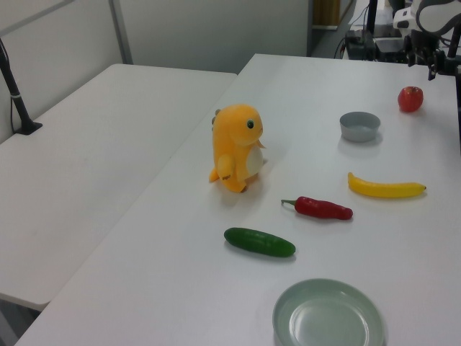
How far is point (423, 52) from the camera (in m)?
1.29
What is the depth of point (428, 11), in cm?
107.0
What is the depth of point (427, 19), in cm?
108.2
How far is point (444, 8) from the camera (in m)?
1.04
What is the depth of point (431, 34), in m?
1.23
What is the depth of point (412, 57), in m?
1.38
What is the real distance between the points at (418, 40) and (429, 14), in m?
0.20
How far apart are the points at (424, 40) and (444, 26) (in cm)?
18.2
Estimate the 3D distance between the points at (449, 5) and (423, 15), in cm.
6.6
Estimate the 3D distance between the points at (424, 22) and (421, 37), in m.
0.16
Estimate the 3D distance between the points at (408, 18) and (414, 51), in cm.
13.4
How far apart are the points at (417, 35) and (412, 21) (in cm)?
5.1
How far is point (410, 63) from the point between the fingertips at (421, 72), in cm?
4.7
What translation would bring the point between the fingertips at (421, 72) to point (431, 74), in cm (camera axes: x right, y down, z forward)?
1.0, 1.8, -5.2
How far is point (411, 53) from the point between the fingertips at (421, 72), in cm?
7.0
